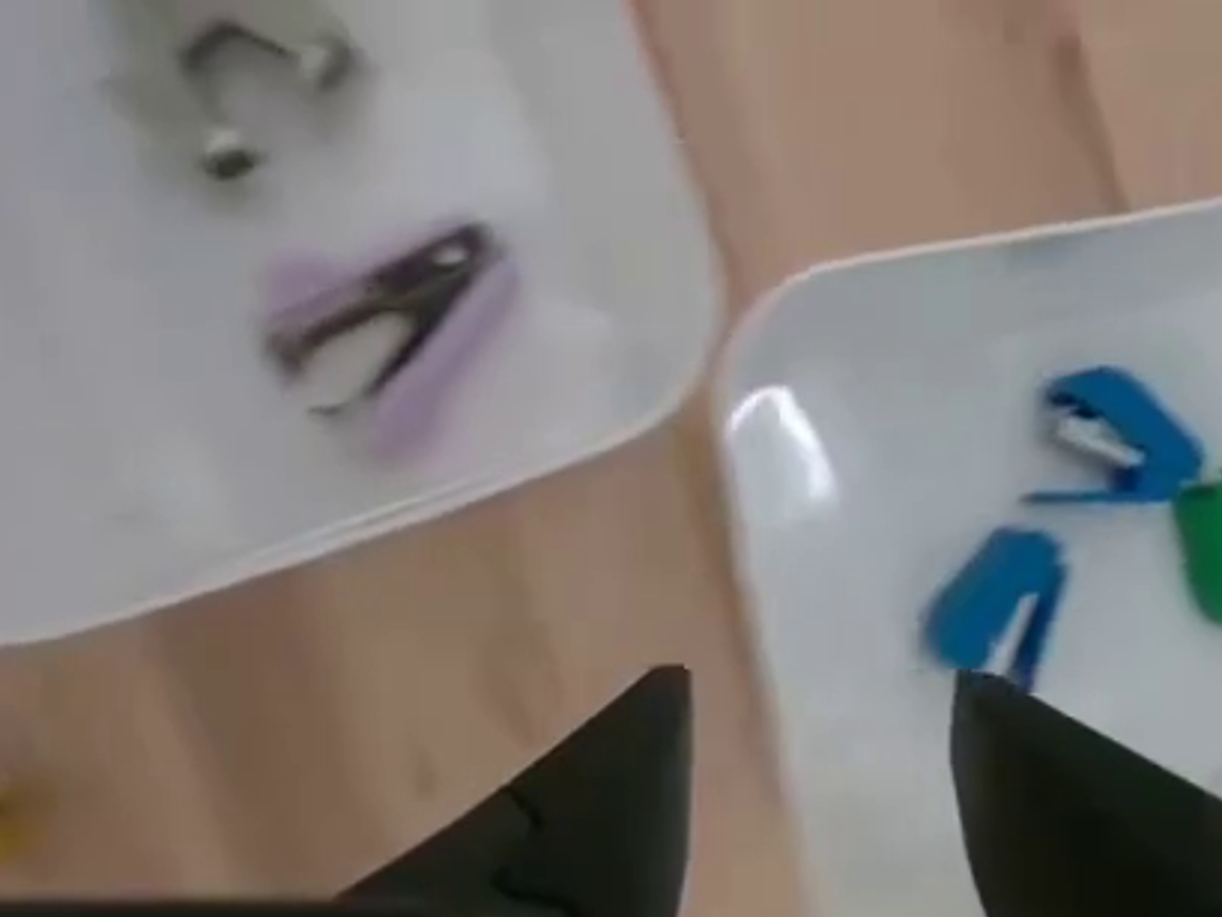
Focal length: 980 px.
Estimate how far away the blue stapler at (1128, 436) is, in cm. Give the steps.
Actual size ~ 3.2 cm
Edges: (1053, 436), (1193, 436)
Size in the image = 1193 - 1053 = 140 px
Distance = focal length * actual size / size in the image = 980 * 3.2 / 140 = 22.4 cm
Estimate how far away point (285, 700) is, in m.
0.23
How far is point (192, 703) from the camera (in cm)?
22.4
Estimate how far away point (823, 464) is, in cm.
23.8
